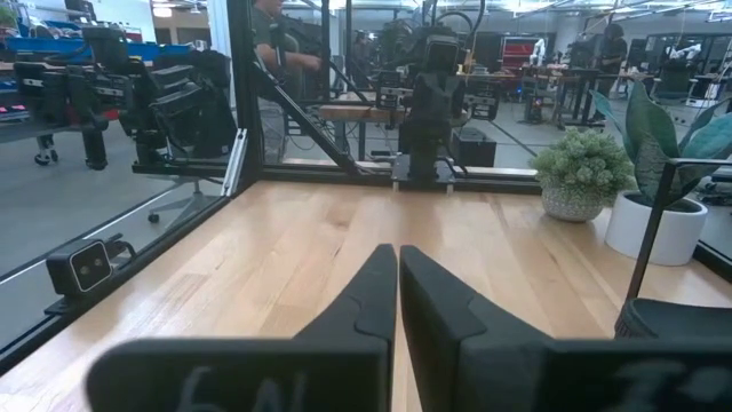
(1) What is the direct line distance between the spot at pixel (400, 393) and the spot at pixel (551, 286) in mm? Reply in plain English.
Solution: ~241 millimeters
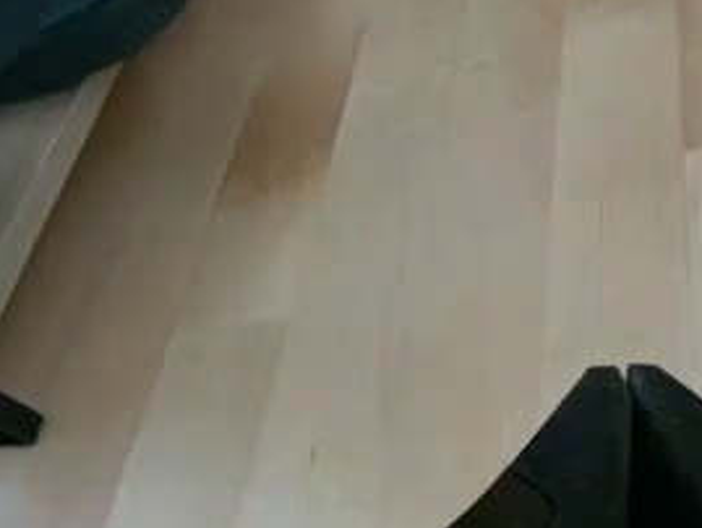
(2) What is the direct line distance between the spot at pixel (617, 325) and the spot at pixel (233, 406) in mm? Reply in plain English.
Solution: ~132 millimeters
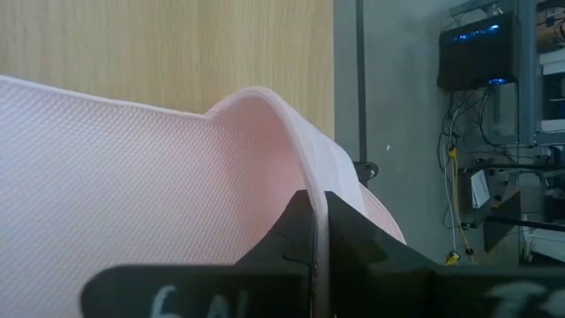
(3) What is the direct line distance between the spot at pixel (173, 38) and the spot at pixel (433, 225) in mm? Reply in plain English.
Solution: ~2669 millimeters
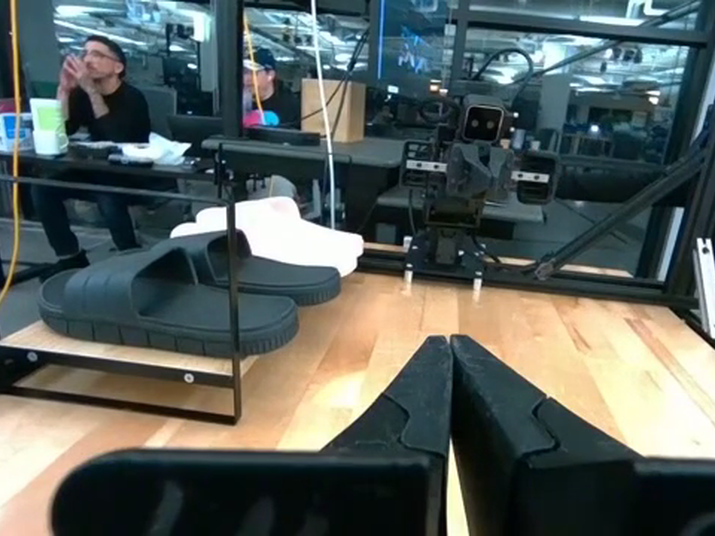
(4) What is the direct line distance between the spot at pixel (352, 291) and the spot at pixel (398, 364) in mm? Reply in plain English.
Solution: ~211 millimeters
